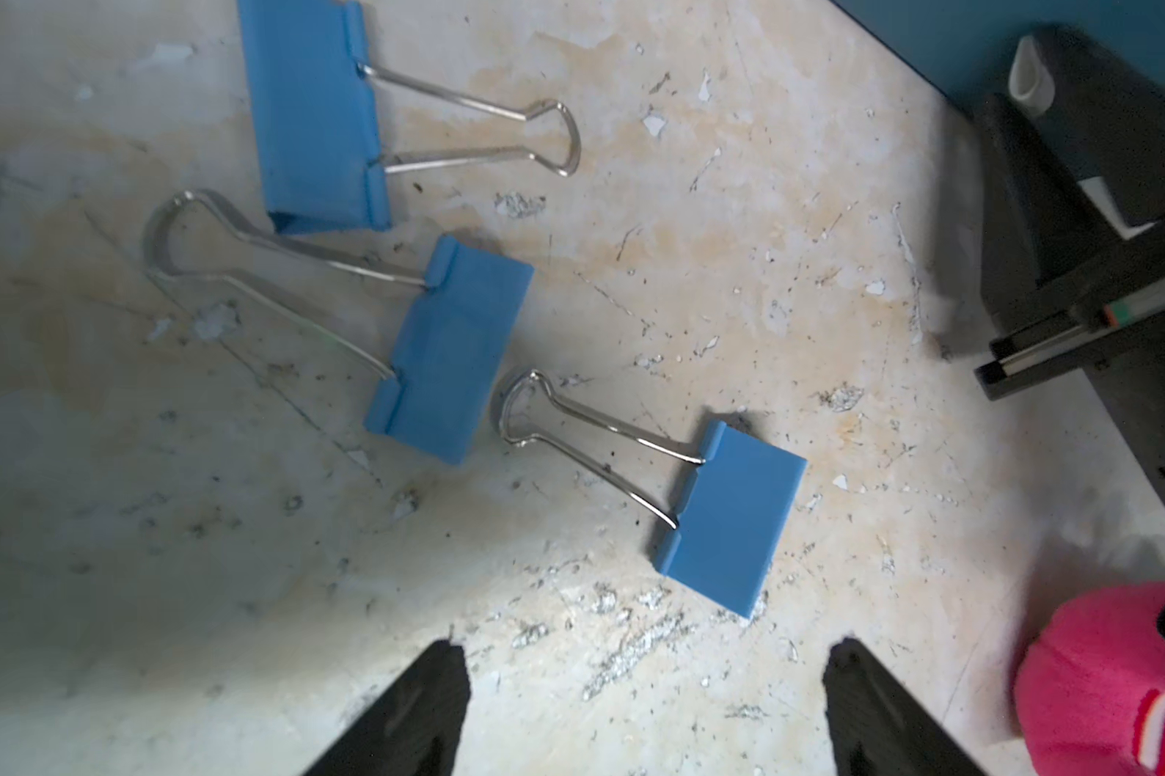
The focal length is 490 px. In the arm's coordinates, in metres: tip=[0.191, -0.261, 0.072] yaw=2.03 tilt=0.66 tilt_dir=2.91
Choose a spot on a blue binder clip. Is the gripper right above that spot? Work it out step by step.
Blue binder clip: at (439, 370)
Spot straight below the gripper: (566, 564)
Offset right in the picture ≈ -0.036 m
Offset up in the picture ≈ 0.054 m
Picture right, in the arm's axes = (cos(yaw), sin(yaw)) = (cos(2.03), sin(2.03)) = (-0.443, 0.896)
Picture up, in the arm's axes = (-sin(yaw), cos(yaw)) = (-0.896, -0.443)
Move = offset right * picture right + offset up * picture up = -0.036 * (-0.443, 0.896) + 0.054 * (-0.896, -0.443) = (-0.032, -0.056) m
New position = tip + move = (0.191, -0.261) + (-0.032, -0.056) = (0.159, -0.317) m
Length of the move = sqrt((-0.032)^2 + (-0.056)^2) = 0.064 m
Lined up (within 0.02 m)? 0.064 >= 0.02, so no
